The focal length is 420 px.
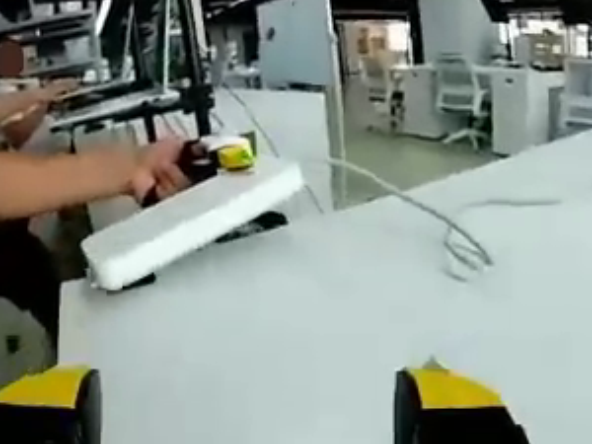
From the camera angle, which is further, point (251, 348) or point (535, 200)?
point (535, 200)

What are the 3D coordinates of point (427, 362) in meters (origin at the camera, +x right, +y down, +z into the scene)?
(0.086, 0.091, 0.250)

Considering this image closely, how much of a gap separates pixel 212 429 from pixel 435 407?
6.34 inches

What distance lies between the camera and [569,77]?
260.7 centimetres

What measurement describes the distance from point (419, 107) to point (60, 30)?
163.08 inches

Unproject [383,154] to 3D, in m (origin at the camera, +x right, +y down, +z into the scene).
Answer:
(0.818, -0.607, 3.764)

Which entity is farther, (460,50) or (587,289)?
(460,50)

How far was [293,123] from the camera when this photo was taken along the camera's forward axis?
1967 millimetres

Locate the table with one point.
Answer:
[565, 338]

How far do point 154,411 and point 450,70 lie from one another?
4010 mm

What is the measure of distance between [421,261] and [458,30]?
633.2 cm

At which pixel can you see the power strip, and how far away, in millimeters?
(194, 223), 337 millimeters

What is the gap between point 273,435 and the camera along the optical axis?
0.21 metres

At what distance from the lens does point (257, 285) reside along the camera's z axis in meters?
0.36

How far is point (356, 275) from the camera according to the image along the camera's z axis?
1.191ft

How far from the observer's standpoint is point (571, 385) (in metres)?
0.20

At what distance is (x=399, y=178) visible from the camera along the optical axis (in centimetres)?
304.5

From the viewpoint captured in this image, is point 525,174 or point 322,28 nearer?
point 525,174

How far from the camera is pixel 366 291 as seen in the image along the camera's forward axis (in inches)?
13.30
